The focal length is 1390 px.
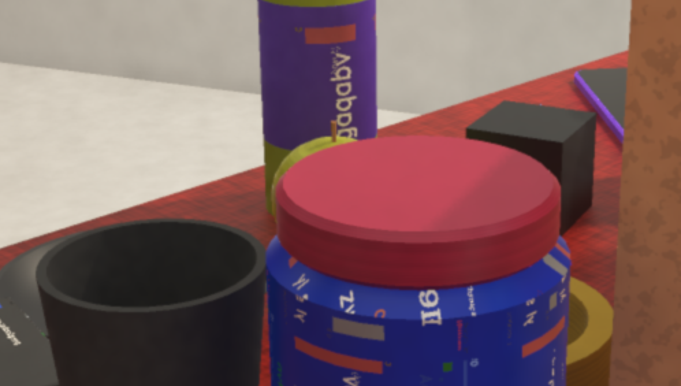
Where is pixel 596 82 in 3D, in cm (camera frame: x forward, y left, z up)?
(91.6, -17.0, 7.3)

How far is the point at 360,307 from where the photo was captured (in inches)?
12.81

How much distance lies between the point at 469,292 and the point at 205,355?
0.321 ft

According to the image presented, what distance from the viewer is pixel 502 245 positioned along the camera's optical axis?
324 millimetres

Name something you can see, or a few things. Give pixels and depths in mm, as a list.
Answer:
- jar [417,331]: 323 mm

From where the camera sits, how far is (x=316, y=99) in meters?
0.692

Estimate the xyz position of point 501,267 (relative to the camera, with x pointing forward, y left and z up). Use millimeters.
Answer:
(325, -38, -18)

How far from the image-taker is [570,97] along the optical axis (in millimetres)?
913

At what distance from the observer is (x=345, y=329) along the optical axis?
32.8 centimetres

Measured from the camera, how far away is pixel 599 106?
87.3 centimetres

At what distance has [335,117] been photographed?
0.696 metres

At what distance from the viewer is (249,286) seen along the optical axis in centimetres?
39.6
